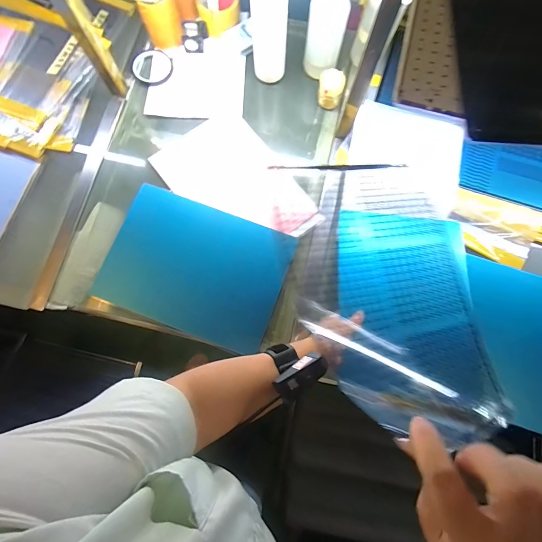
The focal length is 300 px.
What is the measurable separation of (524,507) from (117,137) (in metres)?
0.791

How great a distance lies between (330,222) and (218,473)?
0.463 m

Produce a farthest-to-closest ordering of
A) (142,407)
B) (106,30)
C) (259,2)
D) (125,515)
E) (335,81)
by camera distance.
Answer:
(106,30) > (335,81) > (259,2) > (142,407) > (125,515)

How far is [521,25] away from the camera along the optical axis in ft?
1.239

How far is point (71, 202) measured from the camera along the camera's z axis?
2.020 feet

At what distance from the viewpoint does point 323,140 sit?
25.43 inches

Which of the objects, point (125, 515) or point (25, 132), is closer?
point (125, 515)

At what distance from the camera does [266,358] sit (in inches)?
15.44

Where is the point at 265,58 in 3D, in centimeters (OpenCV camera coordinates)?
(-1.2, -44.2, 61.7)

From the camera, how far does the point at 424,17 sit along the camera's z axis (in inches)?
12.63

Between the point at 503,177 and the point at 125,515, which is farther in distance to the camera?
the point at 503,177

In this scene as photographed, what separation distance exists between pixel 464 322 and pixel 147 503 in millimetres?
390

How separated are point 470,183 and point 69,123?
0.864m

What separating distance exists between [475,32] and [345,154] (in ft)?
0.861

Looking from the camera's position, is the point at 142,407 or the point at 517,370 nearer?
the point at 142,407

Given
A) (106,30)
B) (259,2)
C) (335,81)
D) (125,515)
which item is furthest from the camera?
(106,30)

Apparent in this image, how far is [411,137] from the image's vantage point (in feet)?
2.101

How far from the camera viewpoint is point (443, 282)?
1.270ft

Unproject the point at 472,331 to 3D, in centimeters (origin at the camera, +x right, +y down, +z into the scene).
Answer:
(25.9, 7.8, 38.0)

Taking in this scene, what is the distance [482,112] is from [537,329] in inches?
16.77

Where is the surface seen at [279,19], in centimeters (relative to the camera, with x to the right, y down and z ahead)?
(1.6, -47.1, 55.6)

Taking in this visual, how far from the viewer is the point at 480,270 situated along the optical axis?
23.80 inches

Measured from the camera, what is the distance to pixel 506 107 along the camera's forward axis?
15.78 inches
